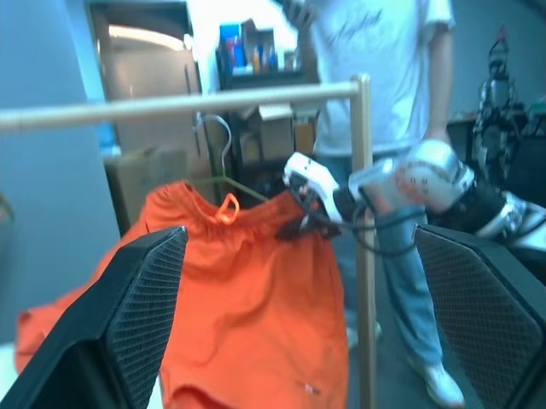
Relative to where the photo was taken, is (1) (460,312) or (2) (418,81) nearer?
(1) (460,312)

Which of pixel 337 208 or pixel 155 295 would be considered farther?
pixel 337 208

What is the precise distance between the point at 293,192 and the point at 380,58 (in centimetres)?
63.8

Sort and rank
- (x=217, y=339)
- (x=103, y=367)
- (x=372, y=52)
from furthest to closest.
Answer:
1. (x=372, y=52)
2. (x=217, y=339)
3. (x=103, y=367)

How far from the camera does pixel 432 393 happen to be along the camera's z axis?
1000 millimetres

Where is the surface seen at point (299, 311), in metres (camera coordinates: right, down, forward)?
(0.037, 0.152, 0.484)

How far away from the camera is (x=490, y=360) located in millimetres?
71

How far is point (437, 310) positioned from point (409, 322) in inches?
41.91

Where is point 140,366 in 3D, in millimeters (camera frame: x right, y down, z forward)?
(-28, 34, 70)

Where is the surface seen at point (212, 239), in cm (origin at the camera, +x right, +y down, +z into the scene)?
(-9.2, 5.2, 51.6)

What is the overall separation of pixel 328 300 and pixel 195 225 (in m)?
0.228

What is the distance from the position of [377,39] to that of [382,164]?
25.44 inches

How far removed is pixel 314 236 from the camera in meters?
0.510

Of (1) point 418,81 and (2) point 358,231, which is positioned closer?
(2) point 358,231

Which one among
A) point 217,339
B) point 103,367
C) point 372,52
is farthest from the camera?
point 372,52

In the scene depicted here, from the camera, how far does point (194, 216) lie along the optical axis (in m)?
0.514

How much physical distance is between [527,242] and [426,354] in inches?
33.49

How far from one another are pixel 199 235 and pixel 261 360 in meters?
0.204

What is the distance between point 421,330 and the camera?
102.3cm

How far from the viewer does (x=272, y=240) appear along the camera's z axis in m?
0.519

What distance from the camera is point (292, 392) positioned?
0.367 meters

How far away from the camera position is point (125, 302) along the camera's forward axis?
0.215 feet

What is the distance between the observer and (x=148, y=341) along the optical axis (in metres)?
0.075
